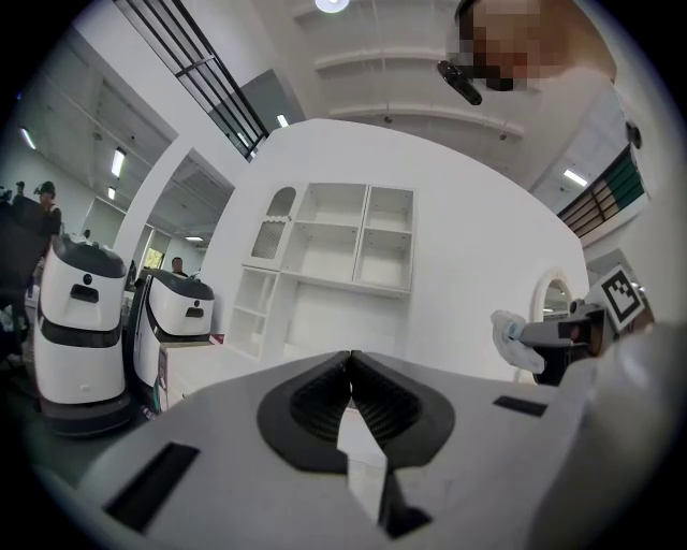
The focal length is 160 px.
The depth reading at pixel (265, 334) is 30.4in.
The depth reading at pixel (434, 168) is 46.4in.
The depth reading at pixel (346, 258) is 42.2in.
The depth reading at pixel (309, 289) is 43.9in.
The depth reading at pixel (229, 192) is 72.5in.
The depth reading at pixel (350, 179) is 51.3in.
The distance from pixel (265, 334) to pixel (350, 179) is 52.7in.
